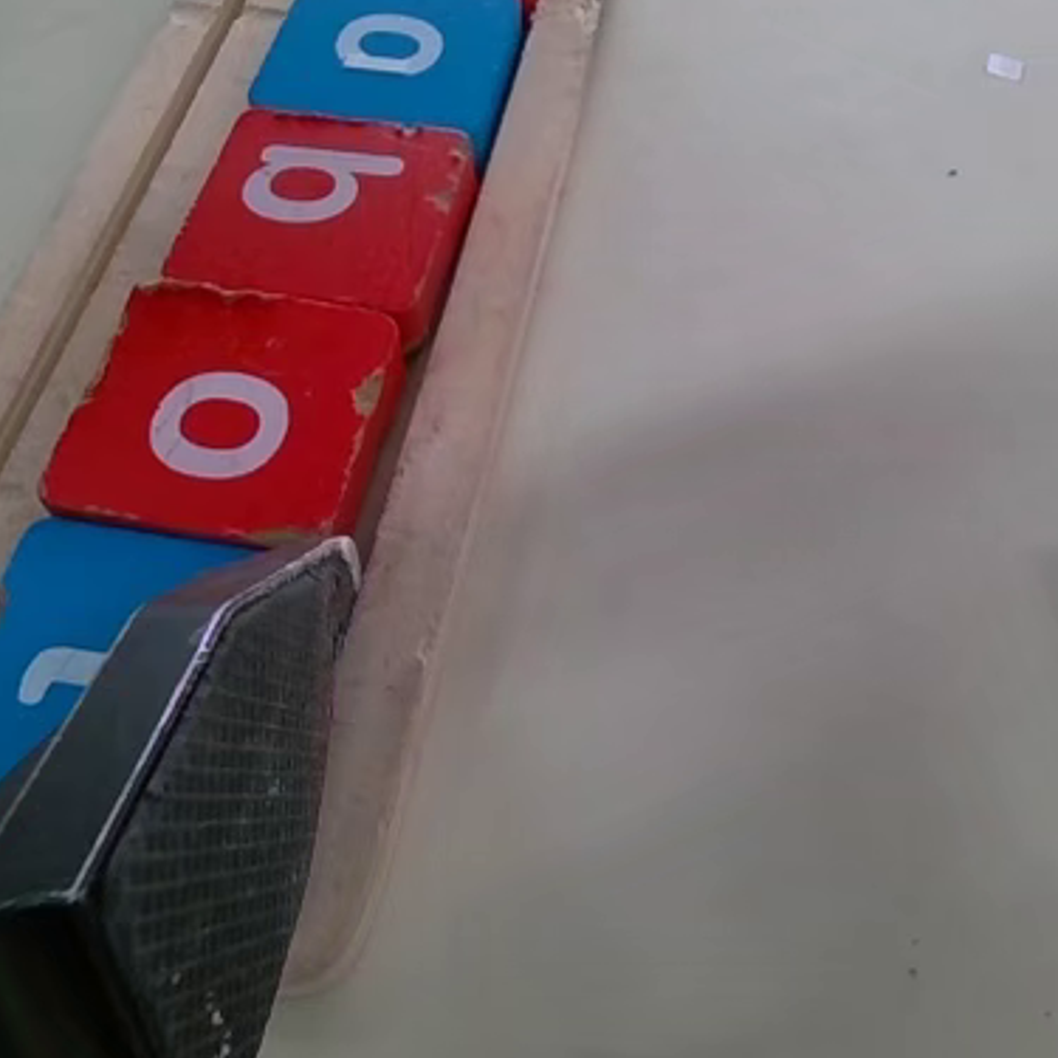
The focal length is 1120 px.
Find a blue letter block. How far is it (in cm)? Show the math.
Position in the image: (371, 43)
Opposite edges: (283, 24), (508, 78)
Size in pixels = sqrt((508 - 283)^2 + (78 - 24)^2) = 231 px
True size: about 3.2 cm
Distance from the camera = focal length * true size / size in pixels = 1120 * 3.2 / 231 = 15.5 cm
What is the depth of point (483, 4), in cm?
16.0
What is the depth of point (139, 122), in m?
0.149
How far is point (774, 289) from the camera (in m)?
0.148
